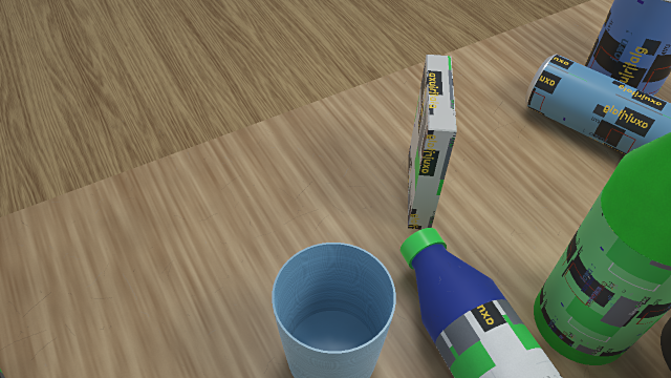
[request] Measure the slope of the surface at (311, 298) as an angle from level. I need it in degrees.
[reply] 86°.
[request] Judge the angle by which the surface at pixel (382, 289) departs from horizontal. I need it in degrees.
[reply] 87°.
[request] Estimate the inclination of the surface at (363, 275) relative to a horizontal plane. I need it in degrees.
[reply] 87°.
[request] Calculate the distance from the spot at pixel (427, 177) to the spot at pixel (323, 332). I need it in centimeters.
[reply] 12.7 centimeters.
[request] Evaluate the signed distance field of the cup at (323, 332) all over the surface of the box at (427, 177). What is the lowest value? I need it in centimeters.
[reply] 8.4 centimeters.
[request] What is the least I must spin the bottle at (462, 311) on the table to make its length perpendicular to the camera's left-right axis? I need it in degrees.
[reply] 25°.
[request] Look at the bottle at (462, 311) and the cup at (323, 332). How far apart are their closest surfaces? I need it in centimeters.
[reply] 2.8 centimeters.
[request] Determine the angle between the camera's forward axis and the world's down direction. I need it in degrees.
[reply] 40°.
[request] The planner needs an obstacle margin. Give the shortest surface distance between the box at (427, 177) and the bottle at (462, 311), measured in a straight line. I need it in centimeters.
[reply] 2.3 centimeters.
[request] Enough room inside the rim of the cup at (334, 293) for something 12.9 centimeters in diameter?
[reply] Nope.
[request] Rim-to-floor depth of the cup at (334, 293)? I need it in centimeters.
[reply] 7.6 centimeters.
